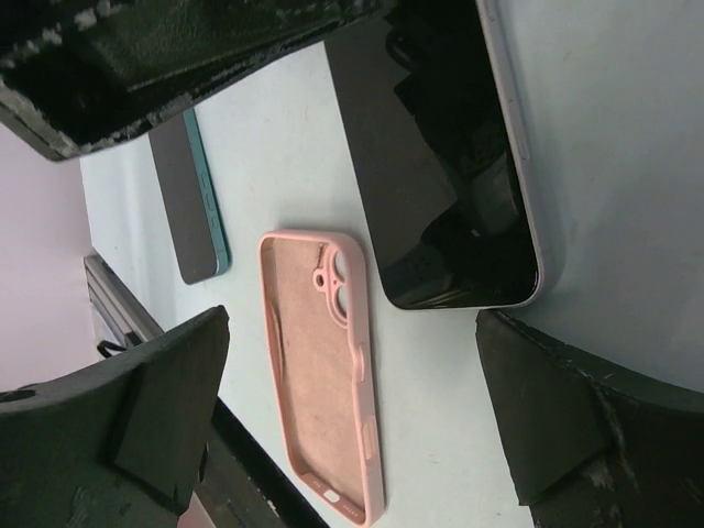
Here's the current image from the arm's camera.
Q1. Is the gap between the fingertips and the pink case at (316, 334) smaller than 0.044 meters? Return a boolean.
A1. False

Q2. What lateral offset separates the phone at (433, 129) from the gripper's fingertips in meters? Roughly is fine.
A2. 0.03 right

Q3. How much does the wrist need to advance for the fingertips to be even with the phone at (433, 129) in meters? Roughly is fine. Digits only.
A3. 0.05

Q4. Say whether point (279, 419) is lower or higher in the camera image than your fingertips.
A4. Lower

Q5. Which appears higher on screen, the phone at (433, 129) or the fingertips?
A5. The phone at (433, 129)

